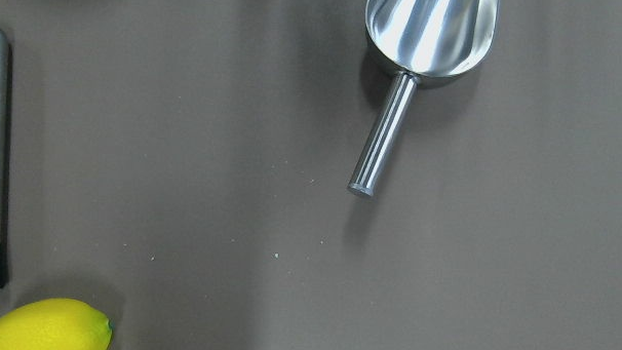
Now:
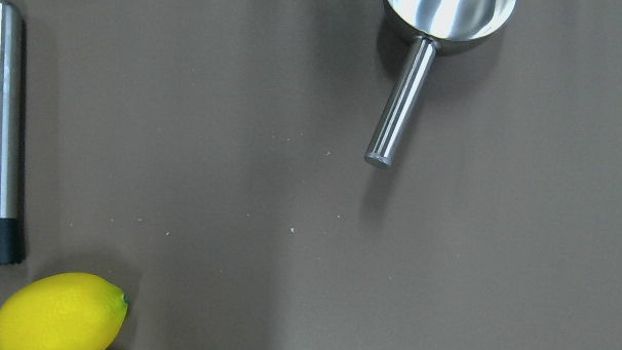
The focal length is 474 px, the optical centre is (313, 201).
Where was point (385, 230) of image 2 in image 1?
[367, 256]
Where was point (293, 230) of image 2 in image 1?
[276, 256]
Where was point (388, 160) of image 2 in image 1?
[370, 191]
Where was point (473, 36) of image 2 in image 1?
[452, 71]
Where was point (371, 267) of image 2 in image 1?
[353, 292]
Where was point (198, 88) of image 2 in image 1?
[185, 115]
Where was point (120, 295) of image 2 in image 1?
[105, 321]
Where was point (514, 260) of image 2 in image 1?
[491, 285]
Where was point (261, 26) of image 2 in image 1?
[247, 55]
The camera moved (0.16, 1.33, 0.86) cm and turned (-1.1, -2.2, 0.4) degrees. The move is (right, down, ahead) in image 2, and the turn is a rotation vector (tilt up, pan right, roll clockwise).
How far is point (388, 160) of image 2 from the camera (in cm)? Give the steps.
Same point in image 1: (370, 191)
Lens distortion: small
With the camera's turn undone = (370, 191) rotated by (1.1, 2.2, -0.4) degrees = (388, 181)
Disparity in y = 181 - 160 = 21 px
Pixels from centre = 181 - 201 = -20 px
Depth = (focal length × move down - pixels from centre × move ahead) / disparity = (474 × 1.33 - (-20) × 0.86) / 21 = (630.42 - (-17.2)) / 21 = 647.62 / 21 = 30.8 cm
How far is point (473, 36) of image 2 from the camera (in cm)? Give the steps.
Same point in image 1: (452, 71)
Lens distortion: small
With the camera's turn undone = (452, 71) rotated by (1.1, 2.2, -0.4) degrees = (472, 58)
Disparity in y = 58 - 36 = 22 px
Pixels from centre = 58 - 201 = -143 px
Depth = (focal length × move down - pixels from centre × move ahead) / disparity = (474 × 1.33 - (-143) × 0.86) / 22 = (630.42 - (-122.98)) / 22 = 753.4 / 22 = 34.2 cm
